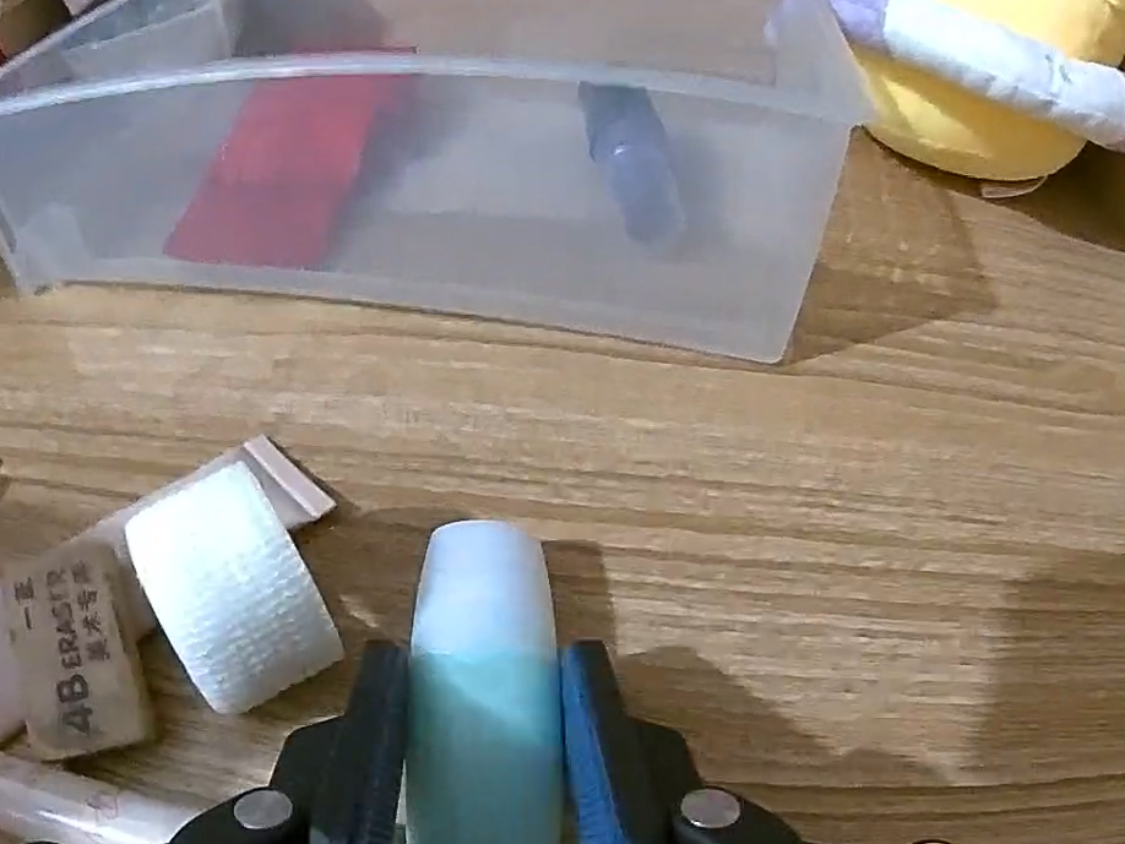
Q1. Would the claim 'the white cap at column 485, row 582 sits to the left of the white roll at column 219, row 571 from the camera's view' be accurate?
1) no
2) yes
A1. 1) no

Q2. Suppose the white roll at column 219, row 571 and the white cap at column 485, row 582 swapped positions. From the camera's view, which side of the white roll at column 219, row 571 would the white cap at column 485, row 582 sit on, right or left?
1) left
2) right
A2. 1) left

